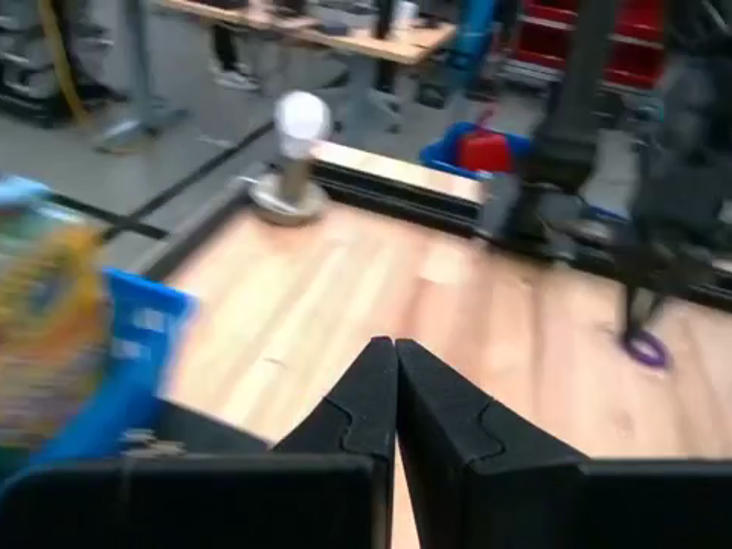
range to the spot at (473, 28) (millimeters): 2937
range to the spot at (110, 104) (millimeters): 2946
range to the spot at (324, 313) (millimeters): 512
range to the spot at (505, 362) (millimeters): 496
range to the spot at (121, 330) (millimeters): 234
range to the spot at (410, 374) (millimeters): 86
